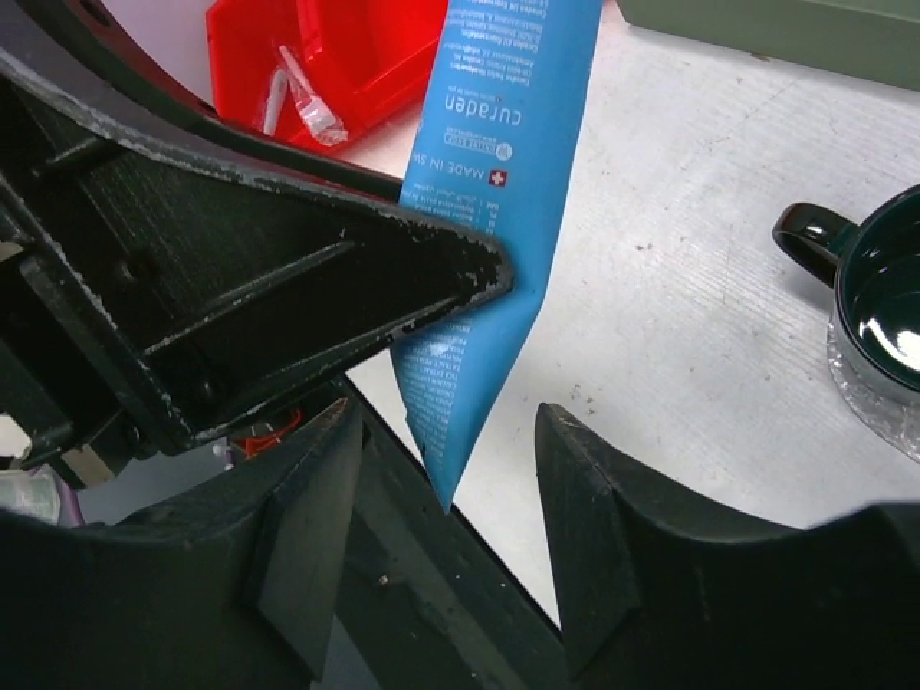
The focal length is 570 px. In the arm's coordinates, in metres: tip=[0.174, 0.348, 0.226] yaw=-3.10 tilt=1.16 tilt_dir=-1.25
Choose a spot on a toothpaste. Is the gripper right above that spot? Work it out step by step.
Toothpaste: at (490, 168)
Where the gripper would land: (445, 414)
Error right in the image: about 0.030 m
Error up in the image: about 0.049 m
Image right, in the arm's axes = (cos(yaw), sin(yaw)) = (cos(-3.10), sin(-3.10)) = (-0.999, -0.042)
Image up, in the arm's axes = (-sin(yaw), cos(yaw)) = (0.042, -0.999)
Move = error right * image right + error up * image up = 0.030 * (-0.999, -0.042) + 0.049 * (0.042, -0.999) = (-0.028, -0.050) m
Target = tip + move = (0.174, 0.348) + (-0.028, -0.050) = (0.146, 0.298) m
Length of the move = sqrt((-0.028)^2 + (-0.050)^2) = 0.057 m
Lined up (within 0.02 m)? 0.057 >= 0.02, so no
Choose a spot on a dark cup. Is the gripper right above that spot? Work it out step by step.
Dark cup: at (870, 259)
Where the gripper would land: (445, 414)
Error right in the image: about 0.112 m
Error up in the image: about 0.077 m
Image right, in the arm's axes = (cos(yaw), sin(yaw)) = (cos(-3.10), sin(-3.10)) = (-0.999, -0.042)
Image up, in the arm's axes = (-sin(yaw), cos(yaw)) = (0.042, -0.999)
Move = error right * image right + error up * image up = 0.112 * (-0.999, -0.042) + 0.077 * (0.042, -0.999) = (-0.109, -0.082) m
Target = tip + move = (0.174, 0.348) + (-0.109, -0.082) = (0.065, 0.266) m
Length of the move = sqrt((-0.109)^2 + (-0.082)^2) = 0.136 m
Lined up (within 0.02 m)? 0.136 >= 0.02, so no
